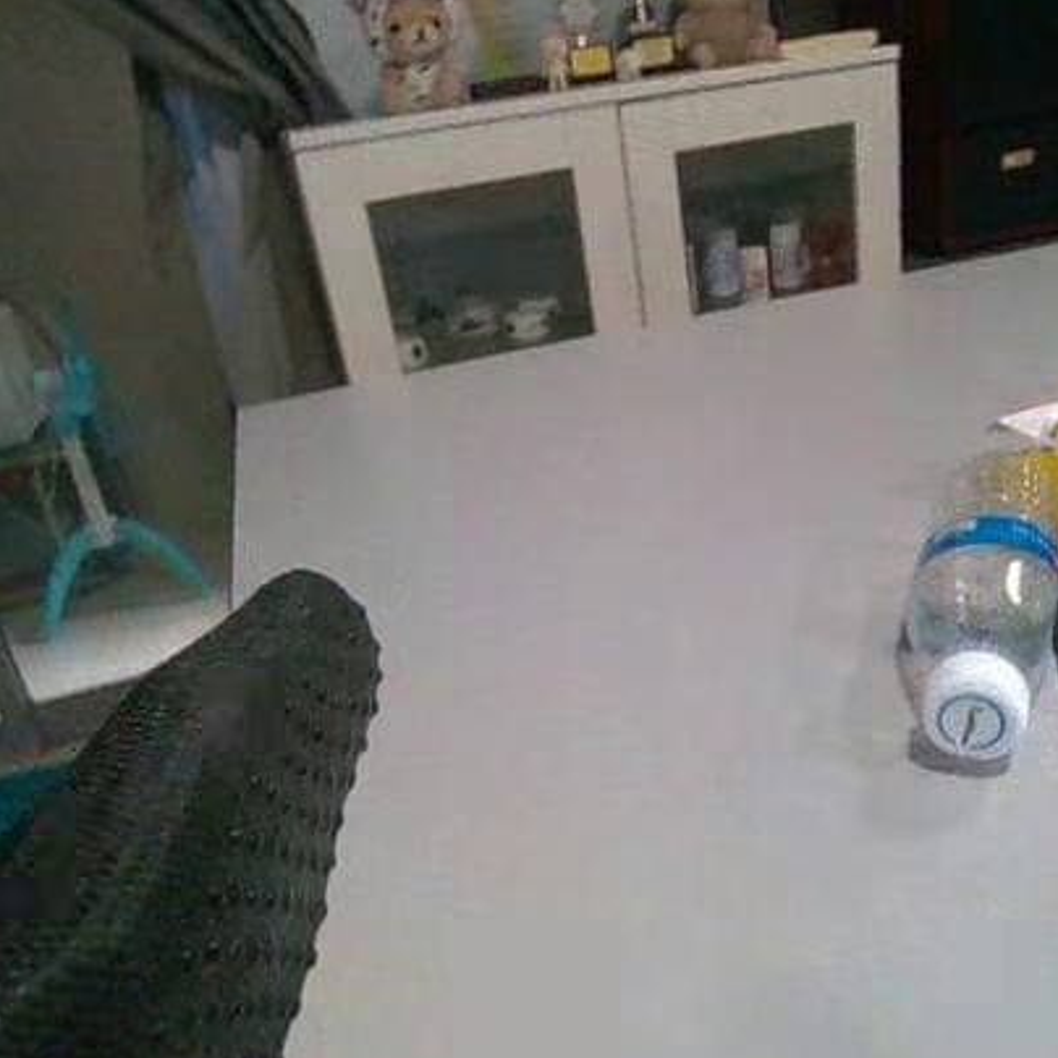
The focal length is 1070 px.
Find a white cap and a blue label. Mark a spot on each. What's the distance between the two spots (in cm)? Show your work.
White cap: pixel (978, 697), depth ≈ 30.3 cm
Blue label: pixel (991, 530), depth ≈ 35.9 cm
Offset across the image ≈ 5.4 cm
Depth offset = 35.9 − 30.3 = 5.6 cm
Distance = √(offset across the image² + depth offset²) = √(5.4² + 5.6²) = 7.8 cm
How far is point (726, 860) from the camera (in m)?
0.30
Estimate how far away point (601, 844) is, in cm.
31.5
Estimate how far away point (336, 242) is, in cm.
109.2
